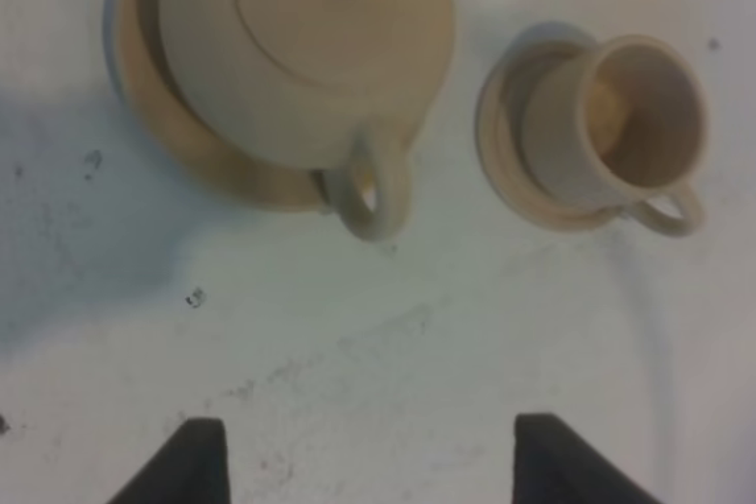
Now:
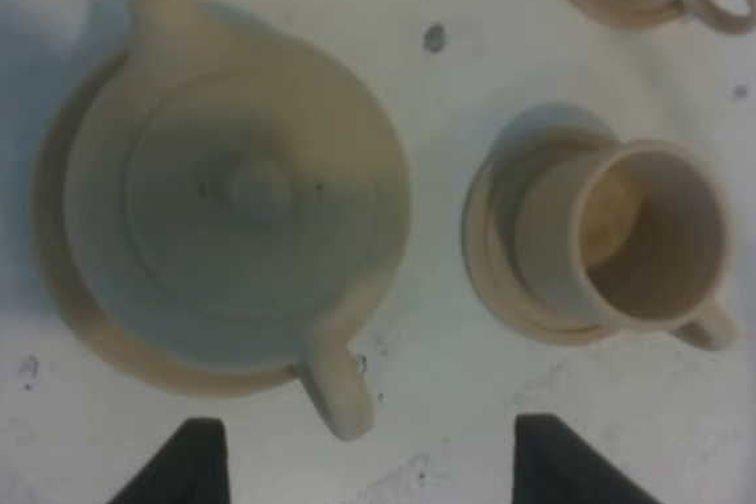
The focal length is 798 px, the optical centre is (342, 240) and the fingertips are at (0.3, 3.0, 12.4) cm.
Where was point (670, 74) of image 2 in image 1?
[657, 17]
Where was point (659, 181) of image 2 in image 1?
[647, 85]
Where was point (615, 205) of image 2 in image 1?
[606, 114]
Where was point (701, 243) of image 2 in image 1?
[681, 134]
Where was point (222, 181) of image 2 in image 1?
out of view
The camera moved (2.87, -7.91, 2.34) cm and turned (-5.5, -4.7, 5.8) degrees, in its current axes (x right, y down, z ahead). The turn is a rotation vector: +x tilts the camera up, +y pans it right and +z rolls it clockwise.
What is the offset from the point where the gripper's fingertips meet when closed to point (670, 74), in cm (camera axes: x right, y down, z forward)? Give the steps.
Match in image 1: (657, 17)
Lens distortion: small
Without the rotation = (657, 17) rotated by (5.5, 4.7, -5.8) degrees = (718, -115)
Parallax in y = -115 − 74 = -189 px
Pixels from centre = -115 − 240 = -355 px
Depth = (focal length × move down − pixels from centre × move ahead) / parallax = (798 × (-7.91) − (-355) × 2.34) / (-189) = (-6312.18 − (-830.7)) / (-189) = -5481.48 / (-189) = 29.0 cm
Right of the camera = (x − centre x) × depth / focal length = (670 − 342) × 29.0 / 798 = 11.9 cm
Down from the camera = (y − centre y) × depth / focal length = (74 − 240) × 29.0 / 798 = -6.0 cm
From the fingertips = (right, down, depth) − fingertips = (11.9, -6.0, 29.0) − (0.3, 3.0, 12.4) = (11.6, -9.0, 16.6) cm
Would the fingertips close on that exact spot? no
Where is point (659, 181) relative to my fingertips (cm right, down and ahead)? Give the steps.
Match in image 1: (647, 85)
Lens distortion: small
Without the rotation = (647, 85) rotated by (5.5, 4.7, -5.8) degrees = (711, -39)
Parallax in y = -39 − 181 = -220 px
Pixels from centre = -39 − 240 = -279 px
Depth = (focal length × move down − pixels from centre × move ahead) / parallax = (798 × (-7.91) − (-279) × 2.34) / (-220) = (-6312.18 − (-652.86)) / (-220) = -5659.32 / (-220) = 25.7 cm
Right of the camera = (x − centre x) × depth / focal length = (659 − 342) × 25.7 / 798 = 10.2 cm
Down from the camera = (y − centre y) × depth / focal length = (181 − 240) × 25.7 / 798 = -1.9 cm
From the fingertips = (right, down, depth) − fingertips = (10.2, -1.9, 25.7) − (0.3, 3.0, 12.4) = (9.9, -4.9, 13.3) cm
Would the fingertips close on that exact spot? no
